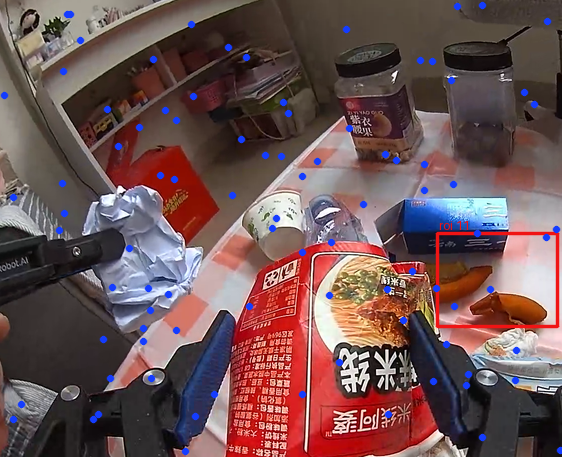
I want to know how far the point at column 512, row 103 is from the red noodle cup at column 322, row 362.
The distance of the point at column 512, row 103 from the red noodle cup at column 322, row 362 is about 400mm.

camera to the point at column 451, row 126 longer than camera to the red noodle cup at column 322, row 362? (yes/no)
Yes.

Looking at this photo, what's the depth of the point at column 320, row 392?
The estimated depth of the point at column 320, row 392 from the camera is 87mm.

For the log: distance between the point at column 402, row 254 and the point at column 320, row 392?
Measured point to point, the point at column 402, row 254 and the point at column 320, row 392 are 259mm apart.

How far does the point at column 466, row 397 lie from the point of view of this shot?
The estimated depth of the point at column 466, row 397 from the camera is 61mm.

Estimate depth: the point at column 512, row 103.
From the look of it, the point at column 512, row 103 is 289mm from the camera.

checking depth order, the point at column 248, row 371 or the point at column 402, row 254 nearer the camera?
The nearer to the camera, of the point at column 248, row 371 and the point at column 402, row 254, is the point at column 248, row 371.

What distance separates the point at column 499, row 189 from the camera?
The distance from the camera to the point at column 499, row 189 is 312mm.

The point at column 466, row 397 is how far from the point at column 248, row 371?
Going straight from the point at column 248, row 371 to the point at column 466, row 397 covers 72mm.

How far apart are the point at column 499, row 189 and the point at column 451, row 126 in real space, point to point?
The direct distance between the point at column 499, row 189 and the point at column 451, row 126 works out to 114mm.

